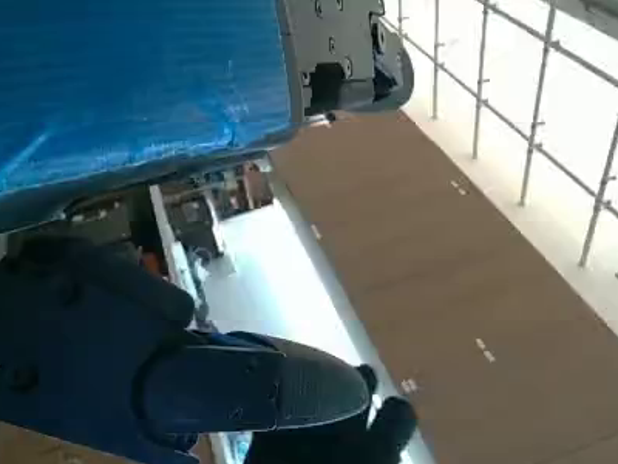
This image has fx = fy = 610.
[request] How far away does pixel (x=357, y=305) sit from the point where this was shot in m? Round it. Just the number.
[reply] 2.5
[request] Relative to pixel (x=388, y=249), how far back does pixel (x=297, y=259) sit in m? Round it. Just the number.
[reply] 0.4
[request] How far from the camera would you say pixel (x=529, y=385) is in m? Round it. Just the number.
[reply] 2.1
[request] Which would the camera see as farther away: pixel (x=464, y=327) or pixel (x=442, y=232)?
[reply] pixel (x=442, y=232)
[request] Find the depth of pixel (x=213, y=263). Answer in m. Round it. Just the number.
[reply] 3.2
